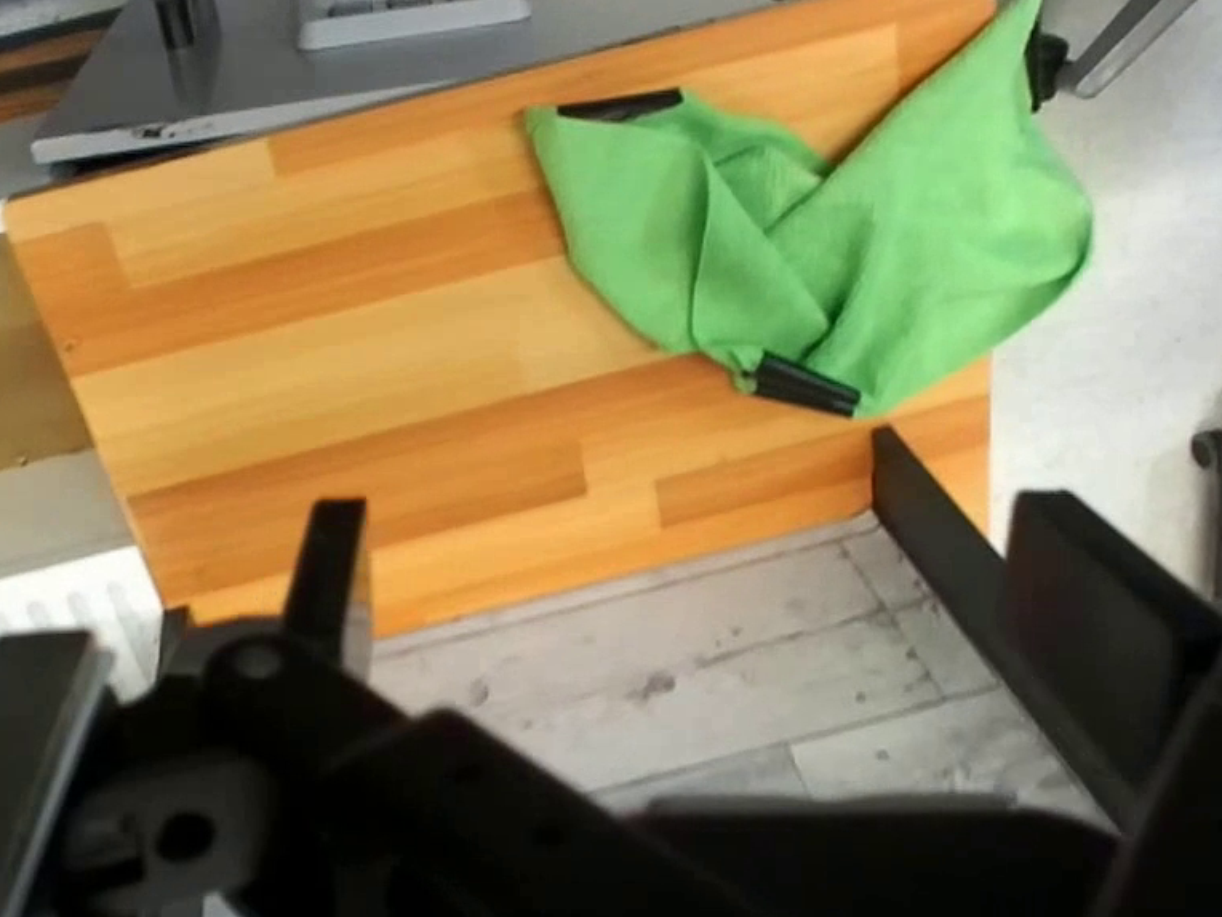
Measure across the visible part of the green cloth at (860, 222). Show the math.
Actual span ~ 22.0 cm
Edge pixels: (595, 288), (1069, 172)
Apparent span = sqrt((1069 - 595)**2 + (288 - 172)**2) = 488 px
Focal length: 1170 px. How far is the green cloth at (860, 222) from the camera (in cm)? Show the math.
Depth = focal length * actual span / apparent span = 1170 * 22.0 / 488 = 52.7 cm
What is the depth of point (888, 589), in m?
0.543
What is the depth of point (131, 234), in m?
0.470
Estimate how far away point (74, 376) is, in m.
0.495
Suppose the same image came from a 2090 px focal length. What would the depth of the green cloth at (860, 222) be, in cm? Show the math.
Depth = focal length * actual span / apparent span = 2090 * 22.0 / 488 = 94.2 cm
